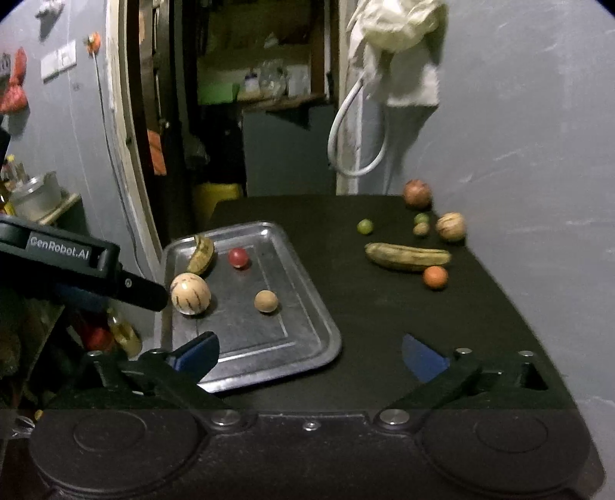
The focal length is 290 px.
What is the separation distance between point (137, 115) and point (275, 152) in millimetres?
625

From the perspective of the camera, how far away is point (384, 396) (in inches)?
10.20

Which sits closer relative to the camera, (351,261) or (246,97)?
(351,261)

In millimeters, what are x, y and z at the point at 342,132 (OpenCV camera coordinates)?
(103, -419, 839)

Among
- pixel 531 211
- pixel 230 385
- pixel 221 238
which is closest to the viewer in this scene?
pixel 230 385

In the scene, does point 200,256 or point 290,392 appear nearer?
point 290,392

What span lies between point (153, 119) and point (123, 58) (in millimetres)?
815

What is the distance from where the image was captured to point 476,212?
1.476 ft

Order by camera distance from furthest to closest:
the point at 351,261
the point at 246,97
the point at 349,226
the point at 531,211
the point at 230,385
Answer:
the point at 246,97, the point at 349,226, the point at 351,261, the point at 531,211, the point at 230,385

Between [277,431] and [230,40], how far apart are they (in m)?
2.279

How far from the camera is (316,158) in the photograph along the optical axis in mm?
1251

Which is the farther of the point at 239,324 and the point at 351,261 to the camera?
the point at 351,261

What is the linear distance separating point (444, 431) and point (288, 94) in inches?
84.59

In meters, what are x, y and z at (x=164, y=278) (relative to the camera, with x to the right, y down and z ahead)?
(-0.214, 0.020, 0.386)

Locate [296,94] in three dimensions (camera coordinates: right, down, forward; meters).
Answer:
(-0.096, -1.201, 1.777)

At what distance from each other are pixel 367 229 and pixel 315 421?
0.470 metres

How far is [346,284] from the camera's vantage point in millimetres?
401

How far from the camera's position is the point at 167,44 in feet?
3.446

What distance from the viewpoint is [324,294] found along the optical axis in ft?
1.260

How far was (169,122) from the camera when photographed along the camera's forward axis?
133.0cm

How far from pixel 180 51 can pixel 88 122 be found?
1259mm

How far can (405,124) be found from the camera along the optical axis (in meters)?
0.688

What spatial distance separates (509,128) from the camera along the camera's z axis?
32.6cm
